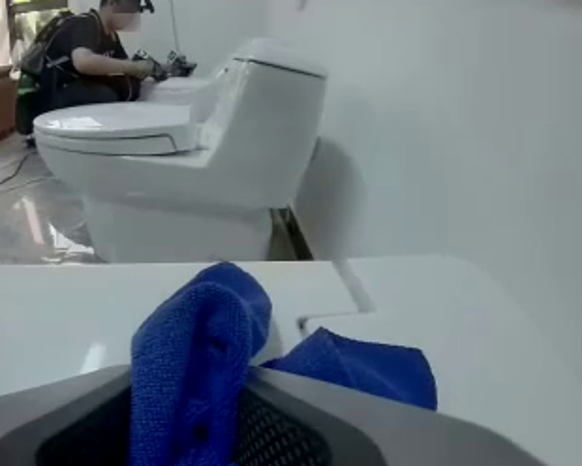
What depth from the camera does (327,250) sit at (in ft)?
2.885

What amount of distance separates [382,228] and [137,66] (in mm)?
1454

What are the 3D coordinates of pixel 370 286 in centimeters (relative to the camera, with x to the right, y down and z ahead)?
(5.7, 3.7, 21.0)

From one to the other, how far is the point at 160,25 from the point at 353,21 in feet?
6.104

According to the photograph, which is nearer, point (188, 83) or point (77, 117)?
point (77, 117)

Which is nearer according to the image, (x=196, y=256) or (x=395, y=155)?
(x=395, y=155)

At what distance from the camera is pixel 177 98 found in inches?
54.55

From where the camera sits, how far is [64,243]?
30.62 inches

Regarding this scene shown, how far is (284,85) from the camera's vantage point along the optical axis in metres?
0.547

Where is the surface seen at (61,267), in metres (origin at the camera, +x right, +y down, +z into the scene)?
(-0.152, 0.026, 0.149)

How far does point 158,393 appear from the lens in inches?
2.96

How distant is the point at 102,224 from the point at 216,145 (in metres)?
0.451

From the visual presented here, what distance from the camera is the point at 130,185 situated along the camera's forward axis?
592mm

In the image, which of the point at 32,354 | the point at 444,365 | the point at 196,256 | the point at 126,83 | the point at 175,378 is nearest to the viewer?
the point at 175,378

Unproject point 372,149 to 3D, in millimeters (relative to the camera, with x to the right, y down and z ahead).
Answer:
(199, -194, 690)

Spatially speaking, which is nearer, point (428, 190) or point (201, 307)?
point (201, 307)

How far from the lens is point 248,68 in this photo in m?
0.521

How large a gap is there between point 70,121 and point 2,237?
602 millimetres

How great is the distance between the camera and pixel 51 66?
105.3cm

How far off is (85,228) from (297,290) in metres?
1.026

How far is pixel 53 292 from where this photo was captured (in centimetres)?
13.3

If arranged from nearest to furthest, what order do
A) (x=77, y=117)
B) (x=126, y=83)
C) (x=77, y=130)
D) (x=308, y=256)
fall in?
(x=77, y=130), (x=77, y=117), (x=308, y=256), (x=126, y=83)

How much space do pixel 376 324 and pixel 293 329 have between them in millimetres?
54
